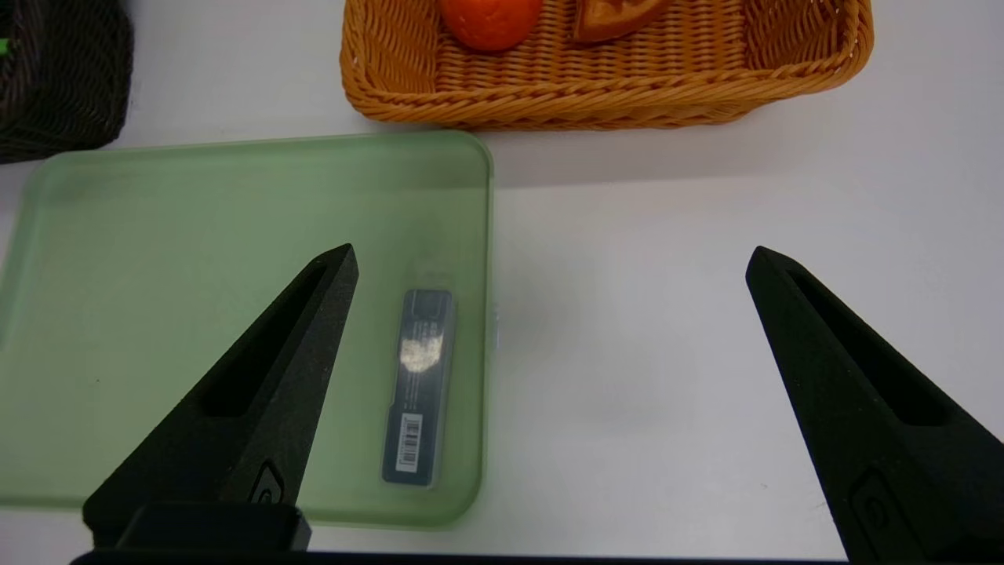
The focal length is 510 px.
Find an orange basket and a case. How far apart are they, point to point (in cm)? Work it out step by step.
Orange basket: pixel (549, 97), depth ≈ 28.4 cm
Case: pixel (420, 385), depth ≈ 32.0 cm
Offset in the image plane ≈ 18.5 cm
Depth offset = 32.0 - 28.4 = 3.6 cm
Straight-line distance = √(offset in the image plane² + depth offset²) = √(18.5² + 3.6²) = 18.8 cm
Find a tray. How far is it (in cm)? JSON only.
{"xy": [196, 258], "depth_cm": 38.0}
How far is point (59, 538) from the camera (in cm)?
34.3
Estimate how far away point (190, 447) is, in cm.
6.7
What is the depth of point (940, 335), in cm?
30.3
